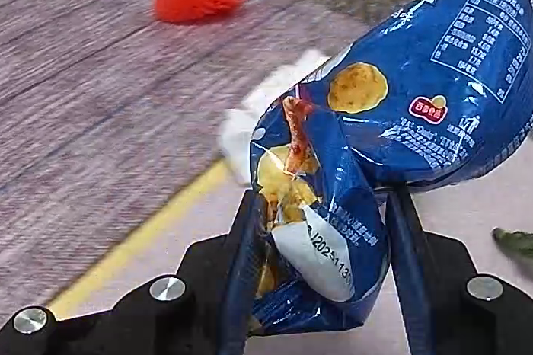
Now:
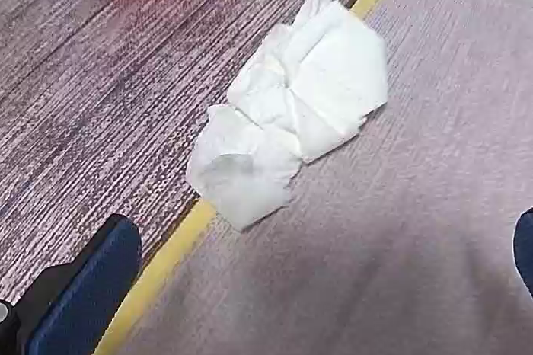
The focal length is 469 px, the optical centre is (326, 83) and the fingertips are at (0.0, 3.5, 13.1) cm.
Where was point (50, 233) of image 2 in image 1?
[98, 170]
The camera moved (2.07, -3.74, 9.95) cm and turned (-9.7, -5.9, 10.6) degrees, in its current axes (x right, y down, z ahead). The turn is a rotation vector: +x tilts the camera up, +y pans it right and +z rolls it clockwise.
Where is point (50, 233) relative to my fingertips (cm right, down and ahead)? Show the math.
In image 1: (98, 170)
Lens distortion: too large to triangulate
Depth by eye ≈ 17.6 cm
Right of the camera ≈ -12.3 cm
Down from the camera ≈ 6.7 cm
Offset = (right, down, depth) − fingertips = (-12.3, 6.7, 17.6) − (0.0, 3.5, 13.1) = (-12.3, 3.2, 4.5) cm
If I closed now, would that point be between the fingertips? no
